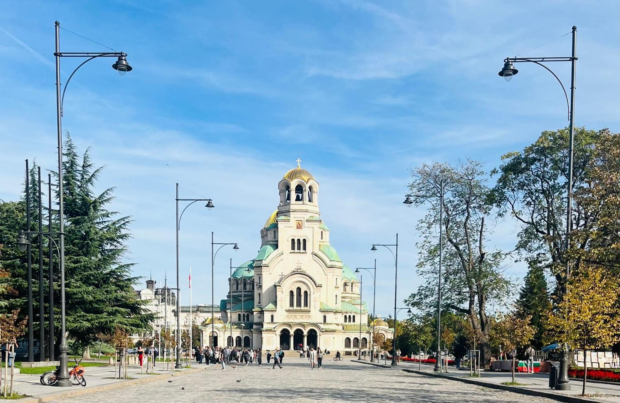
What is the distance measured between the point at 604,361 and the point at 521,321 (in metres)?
12.0

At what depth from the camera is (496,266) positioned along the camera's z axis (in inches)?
1895

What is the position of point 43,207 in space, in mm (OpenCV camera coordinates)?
(-16680, 368, 46812)

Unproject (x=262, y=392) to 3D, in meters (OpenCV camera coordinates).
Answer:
(-1.55, 6.17, 24.17)

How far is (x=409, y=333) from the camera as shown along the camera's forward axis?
5394cm

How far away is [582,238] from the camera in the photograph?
23891 millimetres

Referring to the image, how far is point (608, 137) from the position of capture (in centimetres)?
3653

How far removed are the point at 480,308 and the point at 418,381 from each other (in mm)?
14988

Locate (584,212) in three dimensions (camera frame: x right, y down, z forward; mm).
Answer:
(14456, 605, 39469)

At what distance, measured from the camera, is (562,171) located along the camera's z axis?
44.3 meters

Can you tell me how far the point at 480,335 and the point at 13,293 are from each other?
29.4 m

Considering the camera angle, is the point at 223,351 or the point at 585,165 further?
the point at 223,351

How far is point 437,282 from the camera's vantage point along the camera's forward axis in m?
49.5

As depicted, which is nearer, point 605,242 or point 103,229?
point 605,242

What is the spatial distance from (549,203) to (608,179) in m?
22.3

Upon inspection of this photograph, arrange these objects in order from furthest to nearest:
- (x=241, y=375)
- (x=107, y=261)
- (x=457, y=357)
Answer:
(x=457, y=357) → (x=107, y=261) → (x=241, y=375)

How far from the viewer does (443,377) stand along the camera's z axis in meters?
40.8

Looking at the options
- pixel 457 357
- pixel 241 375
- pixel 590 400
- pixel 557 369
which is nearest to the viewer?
pixel 590 400

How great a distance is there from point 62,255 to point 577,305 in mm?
17134

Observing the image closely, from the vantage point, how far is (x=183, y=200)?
45719mm

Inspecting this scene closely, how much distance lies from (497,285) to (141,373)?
73.7 feet

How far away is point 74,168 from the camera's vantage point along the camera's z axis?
163ft
